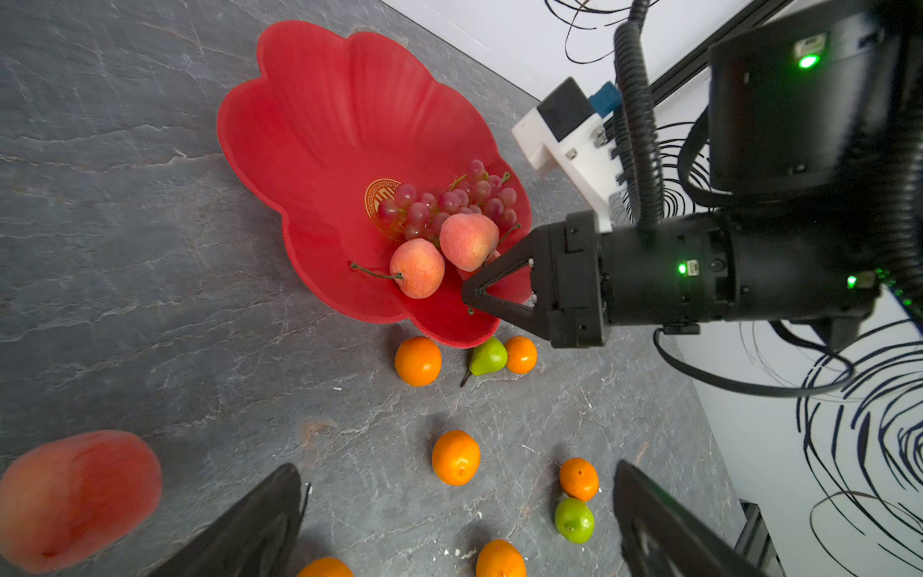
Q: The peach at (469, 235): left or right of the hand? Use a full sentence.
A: To center on the peach at (469, 235), the arm must translate right.
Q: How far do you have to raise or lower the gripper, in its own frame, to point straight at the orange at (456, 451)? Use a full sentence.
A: The TCP, moving up or down in the end effector's frame to center on the orange at (456, 451), needs to go 3.7 inches down.
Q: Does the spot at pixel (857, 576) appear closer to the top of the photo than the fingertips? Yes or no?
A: No.
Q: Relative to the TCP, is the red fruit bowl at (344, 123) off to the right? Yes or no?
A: no
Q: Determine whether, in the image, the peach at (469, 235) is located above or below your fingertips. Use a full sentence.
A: The peach at (469, 235) appears above the fingertips in the image.
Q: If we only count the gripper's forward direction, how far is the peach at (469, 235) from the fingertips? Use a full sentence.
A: Projected onto the approach axis, the distance from the fingertips to the peach at (469, 235) comes to 6.3 inches.
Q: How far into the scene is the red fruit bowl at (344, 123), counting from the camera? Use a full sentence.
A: The estimated depth of the red fruit bowl at (344, 123) from the camera is 10.7 inches.
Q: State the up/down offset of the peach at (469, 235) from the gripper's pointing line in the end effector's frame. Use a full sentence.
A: The up/down offset of the peach at (469, 235) from the tool axis, in the gripper's frame, is 0.8 inches up.
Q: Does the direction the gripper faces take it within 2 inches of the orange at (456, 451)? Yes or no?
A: no
